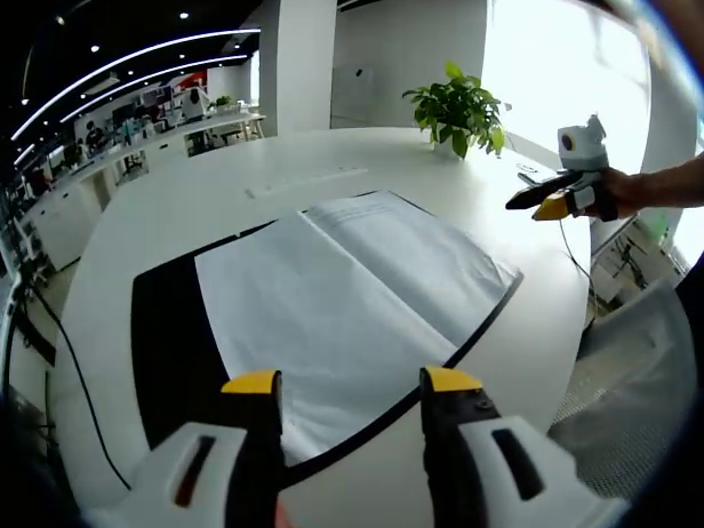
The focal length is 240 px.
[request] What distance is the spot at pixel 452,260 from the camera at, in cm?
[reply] 30.0 centimetres
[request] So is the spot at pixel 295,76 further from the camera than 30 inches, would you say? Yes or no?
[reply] yes
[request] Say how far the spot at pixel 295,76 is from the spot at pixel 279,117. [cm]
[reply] 53.7 centimetres
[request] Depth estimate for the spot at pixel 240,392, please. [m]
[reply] 0.079 metres
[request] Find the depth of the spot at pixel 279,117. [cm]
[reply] 228.1 centimetres
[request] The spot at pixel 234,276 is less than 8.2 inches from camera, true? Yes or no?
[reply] no
